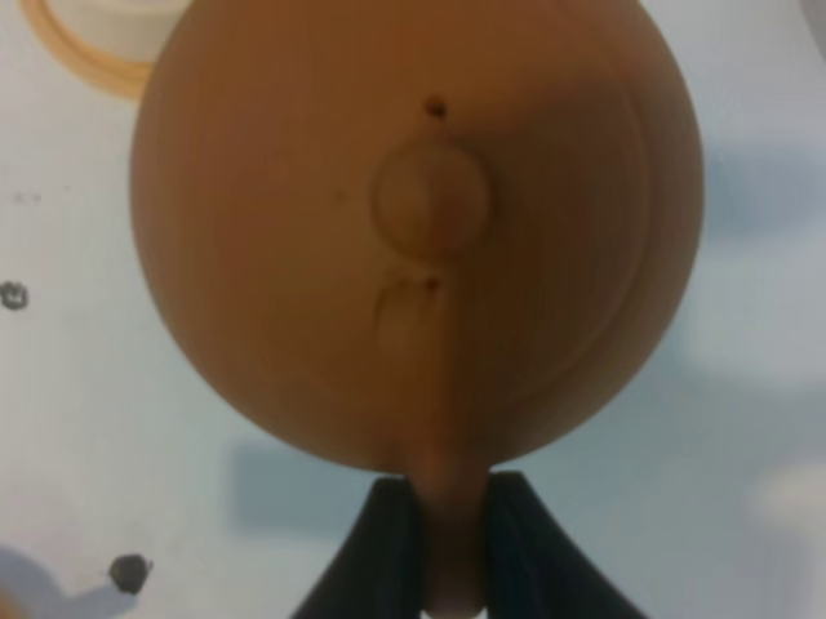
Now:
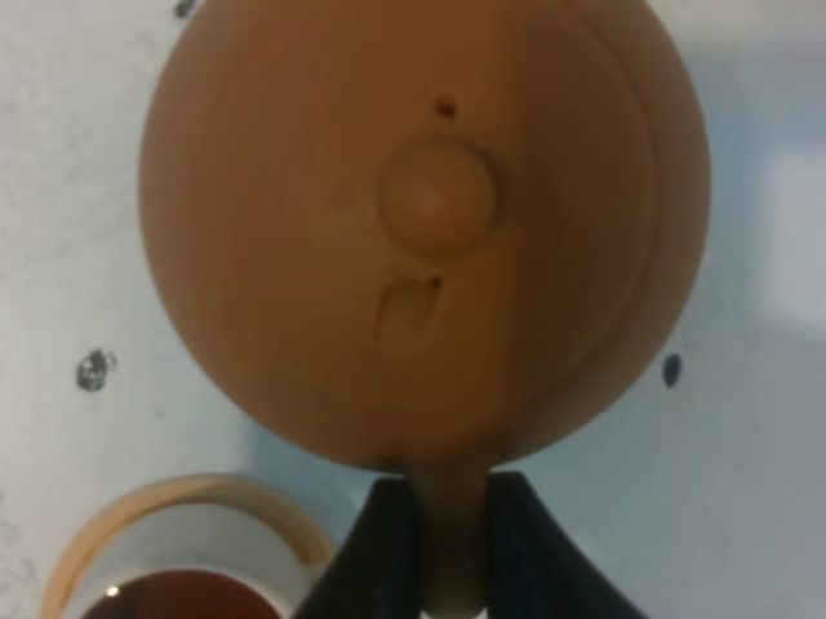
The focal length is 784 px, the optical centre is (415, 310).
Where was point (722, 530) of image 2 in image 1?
hidden
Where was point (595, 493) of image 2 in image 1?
[317, 543]
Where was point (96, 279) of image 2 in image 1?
out of view
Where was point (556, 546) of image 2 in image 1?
on the gripper
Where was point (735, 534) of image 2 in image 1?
hidden
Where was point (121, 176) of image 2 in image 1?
out of view
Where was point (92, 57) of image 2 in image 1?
out of view
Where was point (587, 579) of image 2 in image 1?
on the gripper
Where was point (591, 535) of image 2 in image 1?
hidden
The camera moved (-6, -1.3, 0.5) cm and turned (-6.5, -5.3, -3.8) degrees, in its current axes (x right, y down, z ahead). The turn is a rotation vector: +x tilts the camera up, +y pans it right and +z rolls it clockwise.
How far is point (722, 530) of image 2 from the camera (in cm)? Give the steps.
In image 1: hidden, so can't triangulate
Depth by eye ≈ 22.8 cm
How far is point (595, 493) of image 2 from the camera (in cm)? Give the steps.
In image 1: (317, 543)
Lens distortion: small
Without the rotation = (317, 543) rotated by (6.5, 5.3, 3.8) degrees = (380, 443)
Disparity in x = 380 - 595 = -215 px
Pixels from centre = 380 - 415 = -35 px
Depth = (focal length * move right - pixels from centre * move ahead) / disparity = (784 * (-6) - (-35) * 0.5) / (-215) = (-4704 - (-17.5)) / (-215) = -4686.5 / (-215) = 21.8 cm
